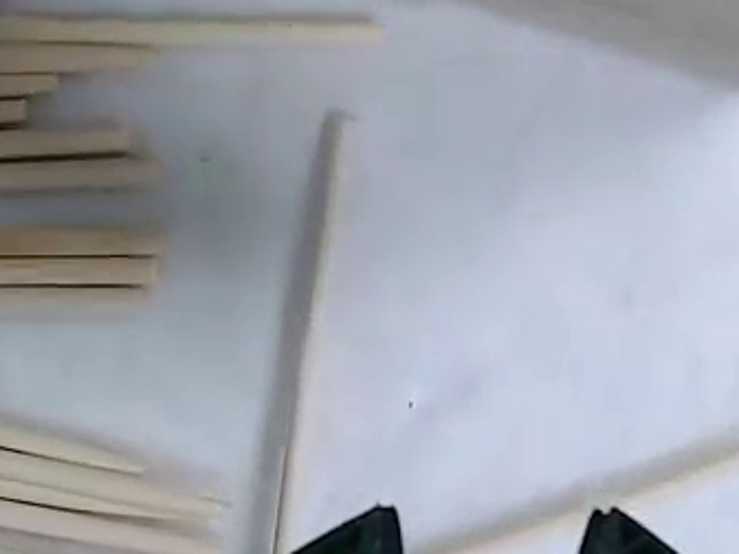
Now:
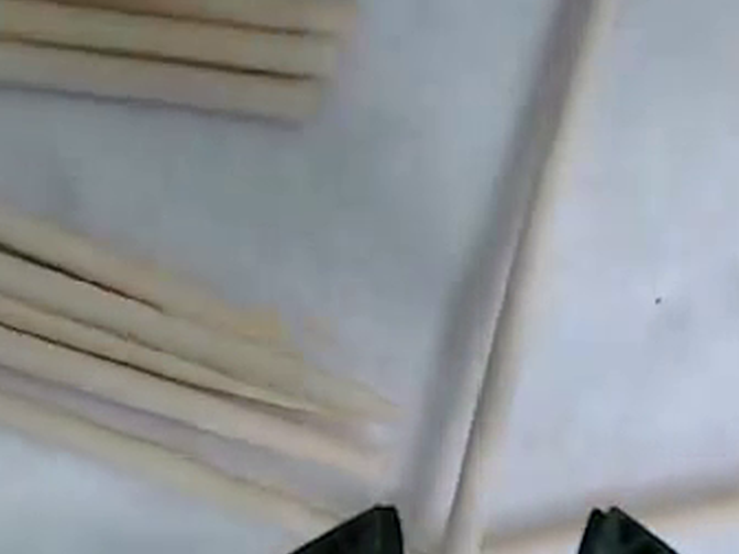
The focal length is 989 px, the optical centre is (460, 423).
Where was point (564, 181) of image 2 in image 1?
[326, 332]
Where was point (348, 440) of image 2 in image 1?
[195, 537]
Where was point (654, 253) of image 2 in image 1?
[398, 373]
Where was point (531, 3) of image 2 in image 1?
[284, 218]
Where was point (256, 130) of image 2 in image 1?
[102, 326]
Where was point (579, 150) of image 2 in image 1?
[333, 310]
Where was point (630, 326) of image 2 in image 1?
[390, 426]
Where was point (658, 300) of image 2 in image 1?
[411, 403]
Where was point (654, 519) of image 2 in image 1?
out of view
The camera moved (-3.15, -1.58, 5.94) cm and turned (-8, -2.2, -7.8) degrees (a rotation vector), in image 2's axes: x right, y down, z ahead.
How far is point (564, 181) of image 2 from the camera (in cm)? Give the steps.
Same point in image 1: (326, 332)
Lens distortion: small
Without the rotation = (326, 332) rotated by (8, 2.2, 7.8) degrees = (385, 176)
Shift in x = 385 − 564 = -179 px
Pixels from centre = 385 − 460 = -75 px
Depth = (focal length × move right − pixels from centre × move ahead) / shift = (989 × (-3.15) − (-75) × 5.94) / (-179) = (-3115.35 − (-445.5)) / (-179) = -2669.85 / (-179) = 14.9 cm
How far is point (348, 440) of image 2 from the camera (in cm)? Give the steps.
Same point in image 1: (195, 537)
Lens distortion: small
Without the rotation = (195, 537) rotated by (8, 2.2, 7.8) degrees = (233, 364)
Shift in x = 233 − 348 = -115 px
Pixels from centre = 233 − 460 = -227 px
Depth = (focal length × move right − pixels from centre × move ahead) / shift = (989 × (-3.15) − (-227) × 5.94) / (-115) = (-3115.35 − (-1348.38)) / (-115) = -1766.97 / (-115) = 15.4 cm
